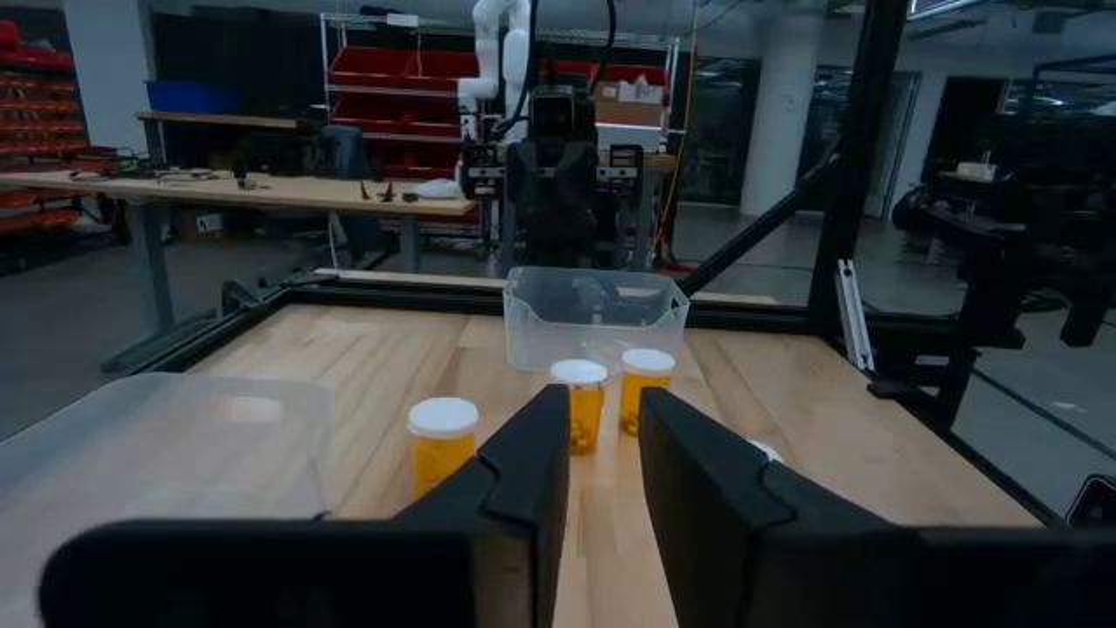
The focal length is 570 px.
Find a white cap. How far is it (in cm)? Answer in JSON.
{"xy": [443, 416], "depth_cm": 37.3}
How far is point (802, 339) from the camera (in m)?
0.742
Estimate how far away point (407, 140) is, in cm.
327.3
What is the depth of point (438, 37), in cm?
349.2
